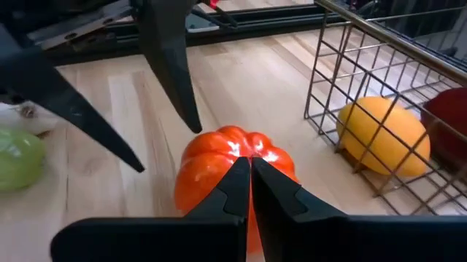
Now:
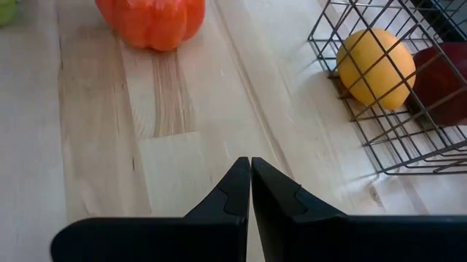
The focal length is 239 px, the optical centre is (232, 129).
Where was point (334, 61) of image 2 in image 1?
[336, 134]
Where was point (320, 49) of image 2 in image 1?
[319, 124]
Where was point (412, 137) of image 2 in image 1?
[460, 201]
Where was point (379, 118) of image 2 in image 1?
[407, 184]
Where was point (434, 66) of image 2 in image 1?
[447, 117]
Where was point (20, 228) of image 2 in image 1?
out of view
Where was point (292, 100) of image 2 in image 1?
hidden
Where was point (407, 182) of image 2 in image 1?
out of view
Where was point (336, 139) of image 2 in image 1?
hidden
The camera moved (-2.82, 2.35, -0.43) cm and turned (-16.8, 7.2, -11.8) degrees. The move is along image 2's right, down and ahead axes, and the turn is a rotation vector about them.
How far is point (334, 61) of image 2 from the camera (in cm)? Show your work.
In image 1: (336, 134)
Lens distortion: small
Without the rotation = (336, 134) rotated by (16.8, -7.2, 11.8) degrees = (308, 82)
Parallax in x = 308 - 334 = -26 px
Pixels from centre = 308 - 232 = 76 px
Depth = (focal length * move right - pixels from centre * move ahead) / parallax = (239 * (-2.82) - 76 * (-0.43)) / (-26) = (-673.98 - (-32.68)) / (-26) = -641.3 / (-26) = 24.7 cm
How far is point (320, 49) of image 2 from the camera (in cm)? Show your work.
In image 1: (319, 124)
Lens distortion: small
Without the rotation = (319, 124) rotated by (16.8, -7.2, 11.8) degrees = (295, 69)
Parallax in x = 295 - 320 = -25 px
Pixels from centre = 295 - 232 = 63 px
Depth = (focal length * move right - pixels from centre * move ahead) / parallax = (239 * (-2.82) - 63 * (-0.43)) / (-25) = (-673.98 - (-27.09)) / (-25) = -646.89 / (-25) = 25.9 cm
